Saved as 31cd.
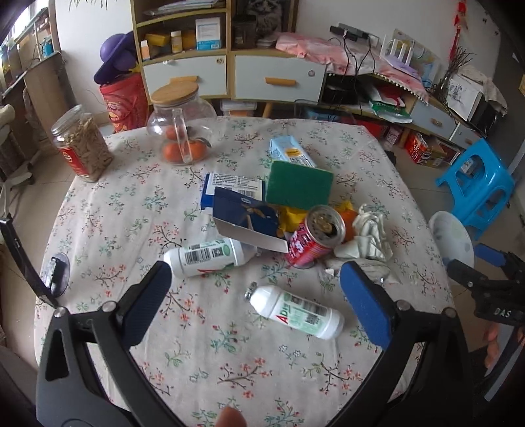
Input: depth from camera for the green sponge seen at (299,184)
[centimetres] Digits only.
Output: 26.0
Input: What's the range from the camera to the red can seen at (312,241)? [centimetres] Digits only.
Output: 19.1
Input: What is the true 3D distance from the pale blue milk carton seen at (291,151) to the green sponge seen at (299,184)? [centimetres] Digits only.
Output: 9.8
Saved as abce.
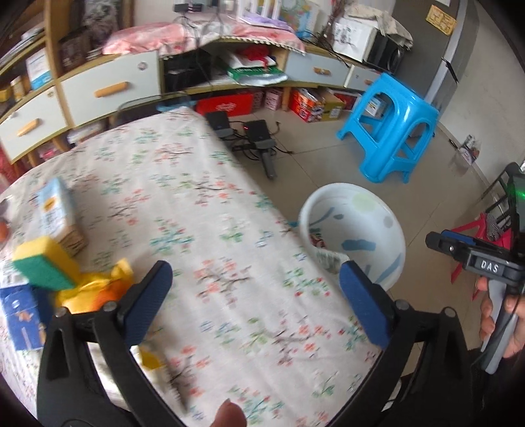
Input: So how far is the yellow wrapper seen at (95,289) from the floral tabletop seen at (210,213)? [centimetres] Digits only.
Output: 15.9
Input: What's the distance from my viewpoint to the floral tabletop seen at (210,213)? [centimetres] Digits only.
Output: 23.3
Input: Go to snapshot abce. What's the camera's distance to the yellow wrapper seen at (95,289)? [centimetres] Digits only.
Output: 14.3
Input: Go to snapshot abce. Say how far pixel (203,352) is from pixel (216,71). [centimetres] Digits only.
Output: 97.5
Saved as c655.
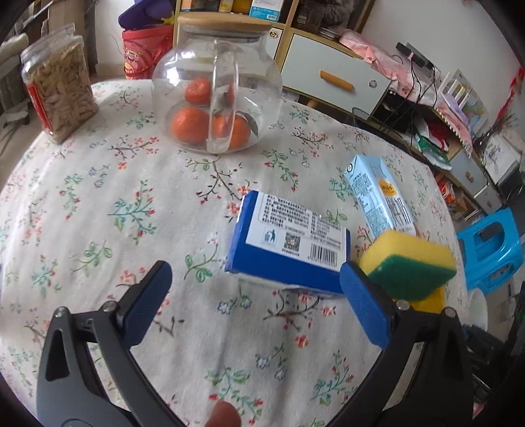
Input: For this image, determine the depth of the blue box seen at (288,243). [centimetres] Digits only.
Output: 12.9
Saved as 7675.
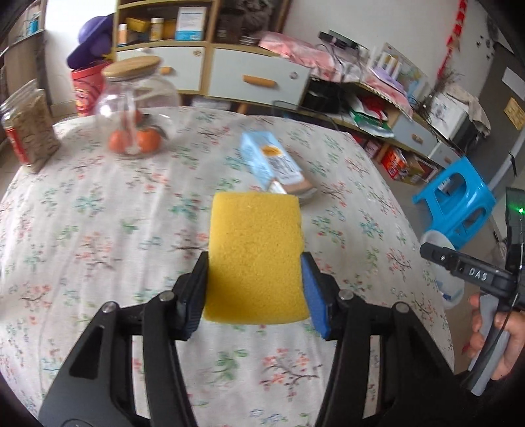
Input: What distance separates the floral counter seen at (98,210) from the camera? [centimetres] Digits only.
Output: 18.2
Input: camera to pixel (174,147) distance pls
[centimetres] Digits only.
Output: 26.8
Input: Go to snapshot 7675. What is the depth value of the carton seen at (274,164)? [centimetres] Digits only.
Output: 24.5
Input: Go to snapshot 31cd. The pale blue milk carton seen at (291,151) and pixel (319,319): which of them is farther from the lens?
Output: pale blue milk carton seen at (291,151)
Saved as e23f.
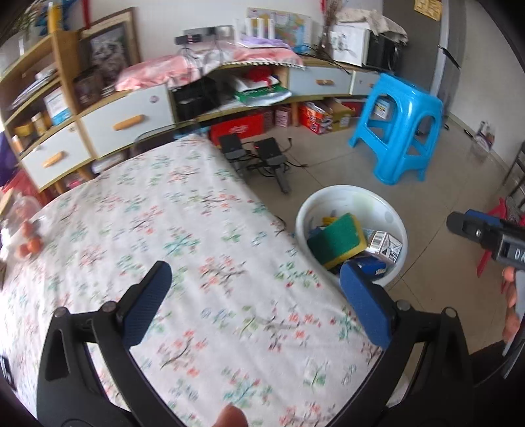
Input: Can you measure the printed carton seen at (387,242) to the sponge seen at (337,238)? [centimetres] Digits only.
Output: 7.8
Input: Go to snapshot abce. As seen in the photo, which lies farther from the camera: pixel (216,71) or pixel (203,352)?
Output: pixel (216,71)
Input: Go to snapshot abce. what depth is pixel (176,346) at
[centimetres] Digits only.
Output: 14.4
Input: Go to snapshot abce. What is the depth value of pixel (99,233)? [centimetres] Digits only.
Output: 19.3
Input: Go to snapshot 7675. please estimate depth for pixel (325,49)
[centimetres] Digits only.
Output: 73.2
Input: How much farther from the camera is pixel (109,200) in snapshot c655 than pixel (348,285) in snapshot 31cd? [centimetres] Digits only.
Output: 4.3
